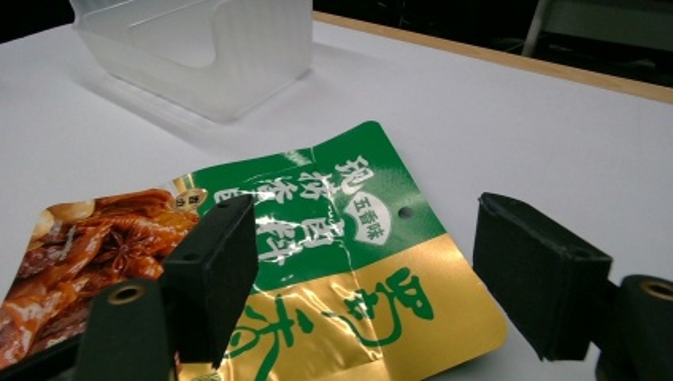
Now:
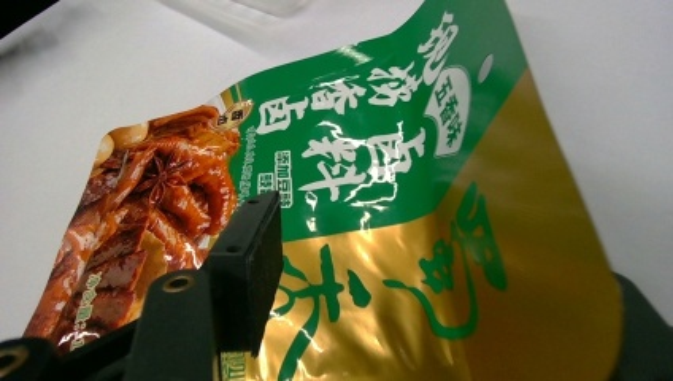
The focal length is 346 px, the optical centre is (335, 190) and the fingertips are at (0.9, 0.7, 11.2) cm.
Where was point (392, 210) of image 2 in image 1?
[321, 268]
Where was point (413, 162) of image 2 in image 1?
[334, 239]
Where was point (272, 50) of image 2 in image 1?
[213, 148]
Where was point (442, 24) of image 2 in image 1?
[357, 161]
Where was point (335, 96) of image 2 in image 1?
[276, 190]
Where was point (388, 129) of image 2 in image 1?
[315, 215]
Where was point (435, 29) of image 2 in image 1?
[351, 161]
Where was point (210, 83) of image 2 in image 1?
[156, 170]
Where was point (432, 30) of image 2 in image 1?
[348, 161]
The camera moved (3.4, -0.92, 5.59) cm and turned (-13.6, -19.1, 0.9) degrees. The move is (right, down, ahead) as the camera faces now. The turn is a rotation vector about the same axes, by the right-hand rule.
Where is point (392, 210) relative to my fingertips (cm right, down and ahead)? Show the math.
In image 1: (321, 268)
Lens distortion: small
Without the rotation = (321, 268) rotated by (13.6, 19.1, -0.9) degrees = (439, 185)
Disparity in x = 439 - 392 = 47 px
Pixels from centre = 439 - 335 = 104 px
Depth = (focal length * move right - pixels from centre * move ahead) / disparity = (346 * 3.4 - 104 * 5.59) / 47 = (1176.4 - 581.36) / 47 = 595.04 / 47 = 12.7 cm
Right of the camera = (x - centre x) * depth / focal length = (392 - 335) * 12.7 / 346 = 2.1 cm
Down from the camera = (y - centre y) * depth / focal length = (210 - 190) * 12.7 / 346 = 0.7 cm
Offset = (right, down, depth) - fingertips = (2.1, 0.7, 12.7) - (0.9, 0.7, 11.2) = (1.2, 0.0, 1.5) cm
Between the fingers? maybe
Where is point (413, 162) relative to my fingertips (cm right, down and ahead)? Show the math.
In image 1: (334, 239)
Lens distortion: small
Without the rotation = (334, 239) rotated by (13.6, 19.1, -0.9) degrees = (454, 155)
Disparity in x = 454 - 413 = 41 px
Pixels from centre = 454 - 335 = 119 px
Depth = (focal length * move right - pixels from centre * move ahead) / disparity = (346 * 3.4 - 119 * 5.59) / 41 = (1176.4 - 665.21) / 41 = 511.19 / 41 = 12.5 cm
Right of the camera = (x - centre x) * depth / focal length = (413 - 335) * 12.5 / 346 = 2.8 cm
Down from the camera = (y - centre y) * depth / focal length = (162 - 190) * 12.5 / 346 = -1.0 cm
Offset = (right, down, depth) - fingertips = (2.8, -1.0, 12.5) - (0.9, 0.7, 11.2) = (1.9, -1.7, 1.3) cm
Between the fingers? no
